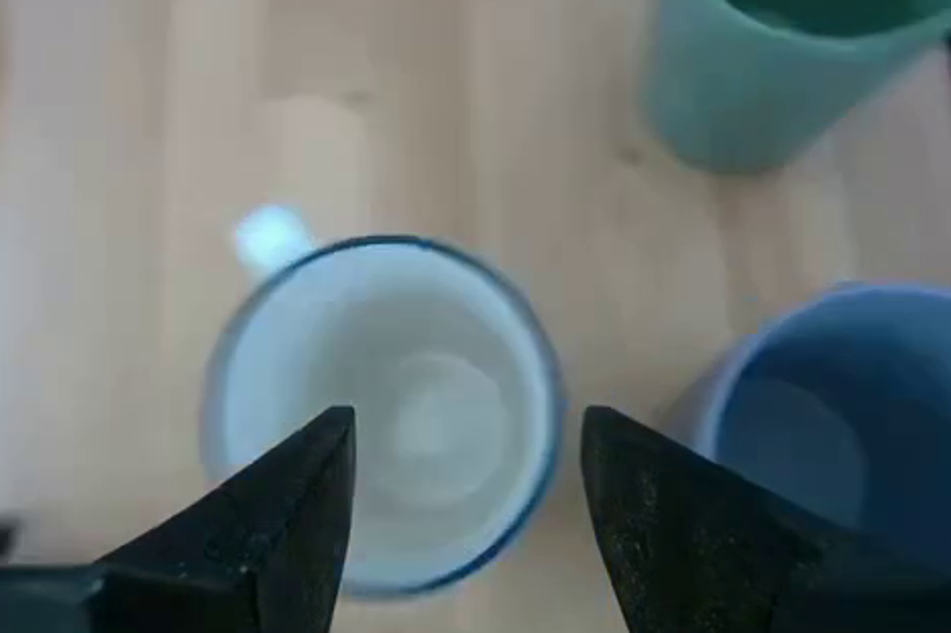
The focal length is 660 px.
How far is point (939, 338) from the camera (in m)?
0.170
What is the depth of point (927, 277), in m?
0.252
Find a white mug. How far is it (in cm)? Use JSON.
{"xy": [383, 410], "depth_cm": 26.9}
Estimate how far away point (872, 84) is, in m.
0.192
